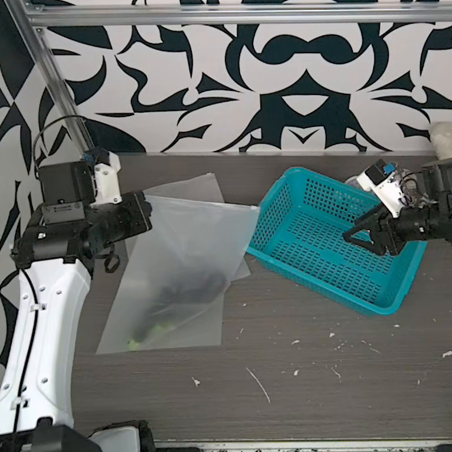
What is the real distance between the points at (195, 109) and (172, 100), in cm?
6.0
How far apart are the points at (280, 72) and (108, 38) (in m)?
0.393
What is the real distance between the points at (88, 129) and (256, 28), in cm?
53.9
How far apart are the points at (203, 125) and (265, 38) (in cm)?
30.1
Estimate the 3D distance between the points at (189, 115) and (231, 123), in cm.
11.2
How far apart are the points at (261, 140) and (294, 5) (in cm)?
39.6
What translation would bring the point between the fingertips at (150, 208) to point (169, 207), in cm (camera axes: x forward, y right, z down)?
1.6, 2.8, -0.1
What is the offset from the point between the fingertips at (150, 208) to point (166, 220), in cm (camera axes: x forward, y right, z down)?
3.8, 1.7, 2.3
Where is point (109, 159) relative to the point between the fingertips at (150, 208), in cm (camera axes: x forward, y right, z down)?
-7.9, -4.1, -7.8
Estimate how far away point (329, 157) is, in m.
1.254
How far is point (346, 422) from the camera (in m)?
0.811
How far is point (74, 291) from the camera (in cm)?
49.5
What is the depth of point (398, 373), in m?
0.865
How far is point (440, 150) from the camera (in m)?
1.116
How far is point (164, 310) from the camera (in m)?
0.843
